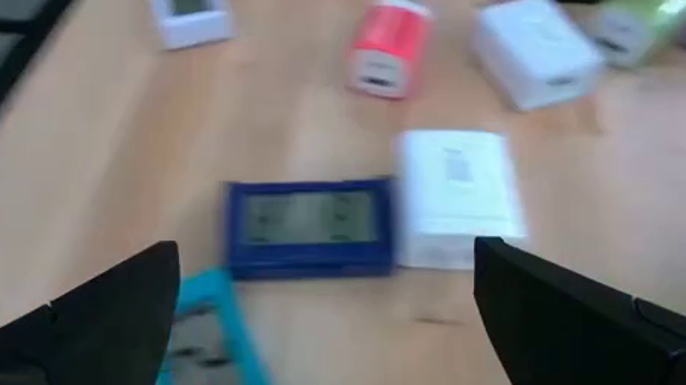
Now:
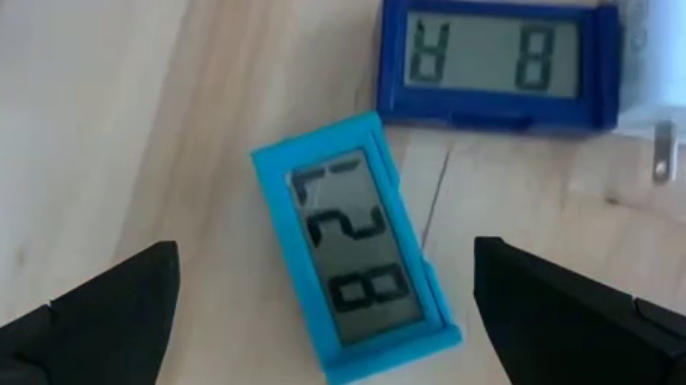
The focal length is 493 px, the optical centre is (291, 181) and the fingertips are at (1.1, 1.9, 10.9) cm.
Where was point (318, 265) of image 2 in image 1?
out of view
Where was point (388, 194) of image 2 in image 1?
[234, 329]
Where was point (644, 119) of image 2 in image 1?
[420, 247]
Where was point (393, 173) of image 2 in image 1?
[239, 312]
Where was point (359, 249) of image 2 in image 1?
[213, 376]
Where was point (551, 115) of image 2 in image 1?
[359, 254]
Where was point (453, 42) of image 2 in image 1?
[282, 213]
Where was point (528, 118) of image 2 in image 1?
[343, 259]
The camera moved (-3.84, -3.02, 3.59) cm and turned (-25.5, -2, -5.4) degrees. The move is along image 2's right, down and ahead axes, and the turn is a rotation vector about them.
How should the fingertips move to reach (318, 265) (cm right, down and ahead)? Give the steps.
Match in image 1: out of view, so can't triangulate
Depth by eye ≈ 12.4 cm
Right of the camera = (x - centre x) · depth / focal length = (318 - 291) · 12.4 / 493 = 0.7 cm
Down from the camera = (y - centre y) · depth / focal length = (265 - 181) · 12.4 / 493 = 2.1 cm
From the fingertips = (right, down, depth) - fingertips = (0.7, 2.1, 12.4) - (1.1, 1.9, 10.9) = (-0.4, 0.2, 1.5) cm
Would closing now pinch that exact spot? maybe
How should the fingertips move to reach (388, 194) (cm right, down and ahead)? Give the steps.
Match in image 1: (234, 329)
Lens distortion: small
Without the rotation = (234, 329) rotated by (25.5, 2, 5.4) degrees = (250, 100)
Shift in x = 250 - 388 = -138 px
Pixels from centre = 250 - 291 = -41 px
Depth = (focal length · move right - pixels from centre · move ahead) / shift = (493 · (-3.84) - (-41) · 3.59) / (-138) = (-1893.12 - (-147.19)) / (-138) = -1745.93 / (-138) = 12.7 cm
Right of the camera = (x - centre x) · depth / focal length = (388 - 291) · 12.7 / 493 = 2.5 cm
Down from the camera = (y - centre y) · depth / focal length = (194 - 181) · 12.7 / 493 = 0.3 cm
From the fingertips = (right, down, depth) - fingertips = (2.5, 0.3, 12.7) - (1.1, 1.9, 10.9) = (1.4, -1.6, 1.8) cm
Would closing now pinch that exact spot? no
